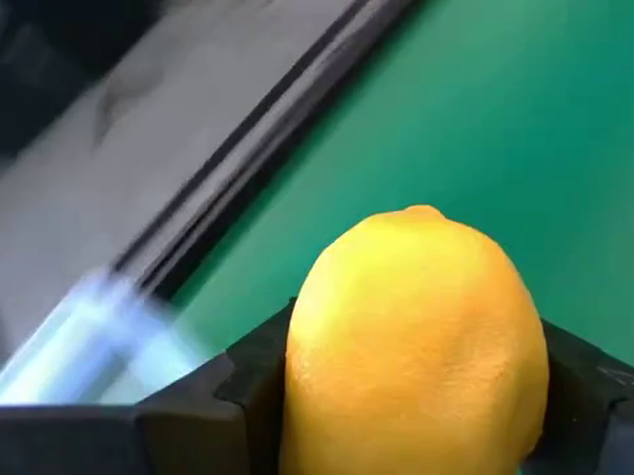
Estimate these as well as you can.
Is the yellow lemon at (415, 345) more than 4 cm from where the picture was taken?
Yes
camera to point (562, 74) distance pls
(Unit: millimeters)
264 mm
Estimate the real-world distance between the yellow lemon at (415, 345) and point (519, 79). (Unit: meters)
0.27 m
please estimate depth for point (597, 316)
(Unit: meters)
0.20 m
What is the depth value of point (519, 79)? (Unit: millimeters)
276 mm
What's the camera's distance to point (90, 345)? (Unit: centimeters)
29 cm
